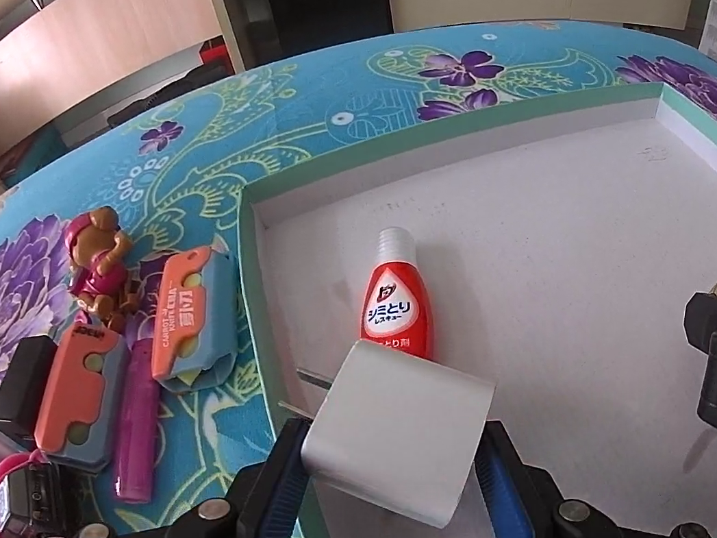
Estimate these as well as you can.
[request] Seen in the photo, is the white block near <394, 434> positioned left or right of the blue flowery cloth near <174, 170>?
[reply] right
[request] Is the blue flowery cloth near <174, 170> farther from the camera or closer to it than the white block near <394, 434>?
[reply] farther
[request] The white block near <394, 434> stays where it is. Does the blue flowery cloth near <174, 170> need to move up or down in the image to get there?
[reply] down
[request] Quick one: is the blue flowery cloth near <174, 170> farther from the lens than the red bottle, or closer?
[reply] farther
